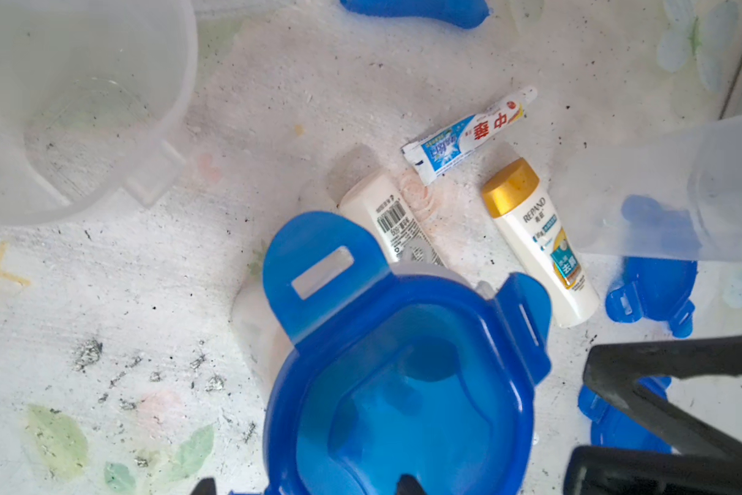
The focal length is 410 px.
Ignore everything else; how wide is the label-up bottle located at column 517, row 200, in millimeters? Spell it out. Thirty-five millimetres.
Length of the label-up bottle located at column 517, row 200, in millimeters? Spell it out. One hundred nineteen millimetres.
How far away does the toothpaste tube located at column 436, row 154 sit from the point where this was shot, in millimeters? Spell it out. Two hundred sixty-six millimetres.
